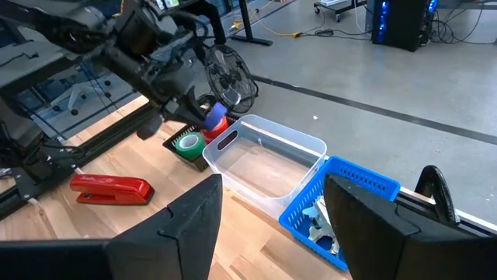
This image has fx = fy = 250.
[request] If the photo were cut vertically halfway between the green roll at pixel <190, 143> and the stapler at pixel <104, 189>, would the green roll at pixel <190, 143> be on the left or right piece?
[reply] right
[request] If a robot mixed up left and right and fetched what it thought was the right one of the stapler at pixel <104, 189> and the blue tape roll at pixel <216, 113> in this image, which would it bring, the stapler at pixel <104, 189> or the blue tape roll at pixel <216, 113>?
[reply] the stapler
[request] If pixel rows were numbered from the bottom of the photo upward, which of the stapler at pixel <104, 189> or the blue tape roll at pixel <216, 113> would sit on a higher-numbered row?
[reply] the blue tape roll
